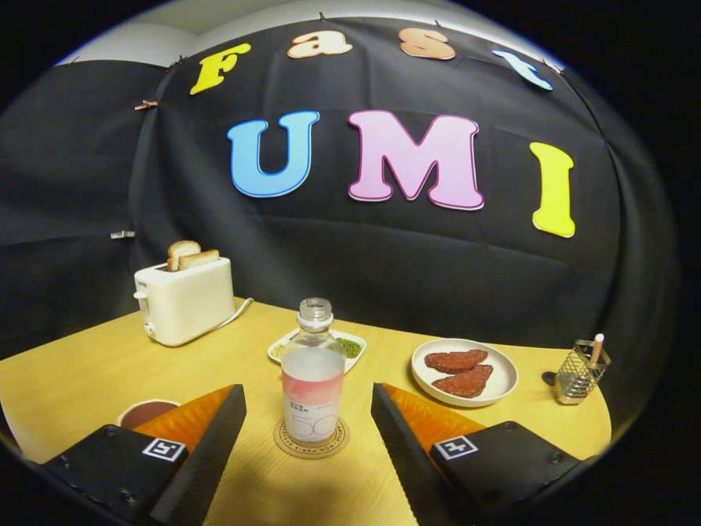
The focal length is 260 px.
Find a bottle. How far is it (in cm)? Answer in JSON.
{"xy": [313, 375], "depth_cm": 19.1}
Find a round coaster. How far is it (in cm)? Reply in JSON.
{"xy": [313, 450], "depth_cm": 22.1}
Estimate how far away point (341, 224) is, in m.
0.626
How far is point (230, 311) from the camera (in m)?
0.574
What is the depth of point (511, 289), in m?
0.497
